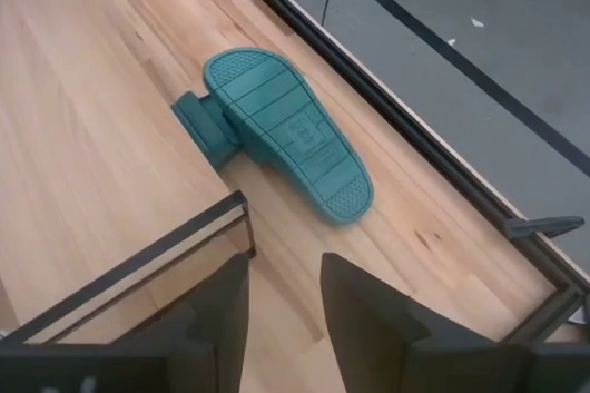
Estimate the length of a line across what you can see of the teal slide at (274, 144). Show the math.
Real span ≈ 24.1 cm
Opposite edges: (211, 58), (329, 220)
Span in the image = √((329 − 211)² + (220 − 58)²) = 200 px
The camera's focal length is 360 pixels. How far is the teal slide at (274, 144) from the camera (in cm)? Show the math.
Depth = focal length × real span / span in the image = 360 × 24.1 / 200 = 43.4 cm
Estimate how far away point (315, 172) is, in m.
0.417
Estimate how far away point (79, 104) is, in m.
0.354
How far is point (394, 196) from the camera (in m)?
0.463
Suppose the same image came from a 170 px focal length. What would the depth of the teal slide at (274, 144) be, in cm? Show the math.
Depth = focal length × real span / span in the image = 170 × 24.1 / 200 = 20.5 cm
